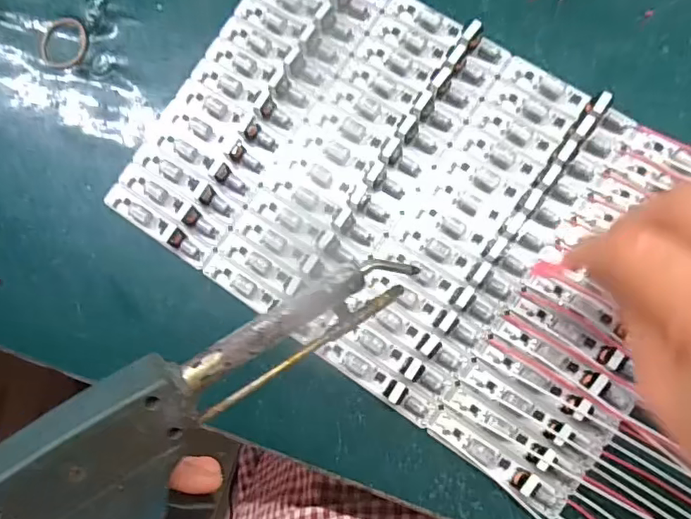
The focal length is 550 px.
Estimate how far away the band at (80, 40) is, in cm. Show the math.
Edges: (64, 17), (64, 70)
Actual size ~ 3.3 cm
Size in pixels = 70 - 17 = 53 px
Distance = focal length * actual size / size in pixels = 550 * 3.3 / 53 = 34.2 cm
